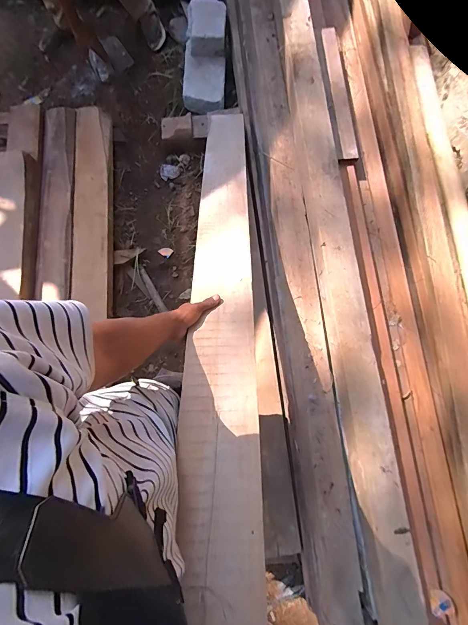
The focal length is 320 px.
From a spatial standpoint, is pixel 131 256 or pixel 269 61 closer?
pixel 269 61

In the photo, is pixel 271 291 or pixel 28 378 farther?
pixel 271 291

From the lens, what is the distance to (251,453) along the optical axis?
53.3cm

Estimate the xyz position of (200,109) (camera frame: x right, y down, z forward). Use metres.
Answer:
(-0.153, -0.915, 1.429)

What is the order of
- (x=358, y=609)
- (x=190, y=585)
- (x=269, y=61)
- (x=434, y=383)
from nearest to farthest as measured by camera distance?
1. (x=190, y=585)
2. (x=358, y=609)
3. (x=434, y=383)
4. (x=269, y=61)

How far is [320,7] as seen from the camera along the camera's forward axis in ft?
3.889

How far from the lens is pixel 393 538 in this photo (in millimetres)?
796

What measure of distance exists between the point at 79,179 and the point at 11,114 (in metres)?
0.456

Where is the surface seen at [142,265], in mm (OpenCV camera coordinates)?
(-393, -201, 1361)

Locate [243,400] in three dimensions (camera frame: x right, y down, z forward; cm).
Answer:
(1.7, 16.4, 58.7)

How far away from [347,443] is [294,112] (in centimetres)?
106.2

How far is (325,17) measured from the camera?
119.1cm

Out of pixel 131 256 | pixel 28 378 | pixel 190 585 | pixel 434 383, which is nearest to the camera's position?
pixel 28 378

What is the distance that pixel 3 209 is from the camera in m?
1.248

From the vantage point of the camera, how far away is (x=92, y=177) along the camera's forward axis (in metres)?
1.338

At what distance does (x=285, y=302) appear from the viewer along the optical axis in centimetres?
108.8

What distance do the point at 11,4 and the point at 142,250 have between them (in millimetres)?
1337

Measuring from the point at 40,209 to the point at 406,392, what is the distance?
1506mm

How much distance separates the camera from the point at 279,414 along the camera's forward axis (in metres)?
1.135

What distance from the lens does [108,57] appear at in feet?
4.942

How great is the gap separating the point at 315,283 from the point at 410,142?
536mm

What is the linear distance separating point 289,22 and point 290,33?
1.40 inches

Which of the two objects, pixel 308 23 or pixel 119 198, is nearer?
pixel 308 23
